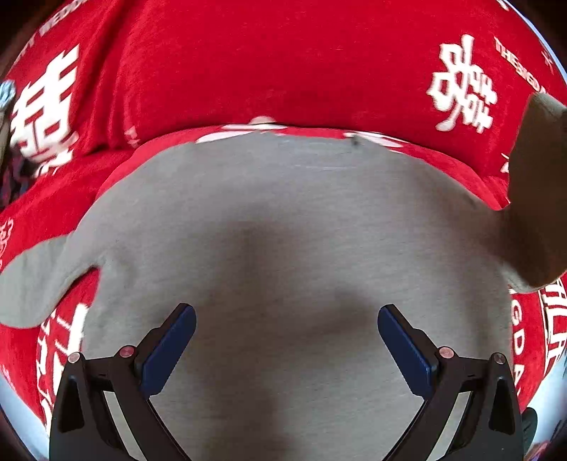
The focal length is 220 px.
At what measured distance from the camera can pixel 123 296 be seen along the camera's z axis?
0.133 m

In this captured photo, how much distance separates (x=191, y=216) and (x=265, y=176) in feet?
0.280

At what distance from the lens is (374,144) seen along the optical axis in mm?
268

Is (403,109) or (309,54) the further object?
(403,109)

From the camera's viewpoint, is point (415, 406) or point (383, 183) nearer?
point (415, 406)

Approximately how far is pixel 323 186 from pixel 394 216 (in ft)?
0.254

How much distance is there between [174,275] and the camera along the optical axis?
15.1cm

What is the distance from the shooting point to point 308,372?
0.121 m

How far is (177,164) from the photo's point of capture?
0.735 ft

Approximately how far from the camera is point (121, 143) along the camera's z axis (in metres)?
0.304

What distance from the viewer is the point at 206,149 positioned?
0.799ft

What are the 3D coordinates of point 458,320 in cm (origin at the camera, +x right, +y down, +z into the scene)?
(14.9, 6.8, 13.6)

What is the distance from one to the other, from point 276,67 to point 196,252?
0.250m

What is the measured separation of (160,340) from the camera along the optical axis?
7.2 centimetres

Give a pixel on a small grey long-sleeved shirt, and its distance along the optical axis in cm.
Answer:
(283, 231), 18.0 cm

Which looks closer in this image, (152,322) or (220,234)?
(152,322)

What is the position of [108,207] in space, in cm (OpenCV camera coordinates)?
(-20.2, -4.0, 18.6)

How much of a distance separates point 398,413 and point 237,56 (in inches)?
15.80
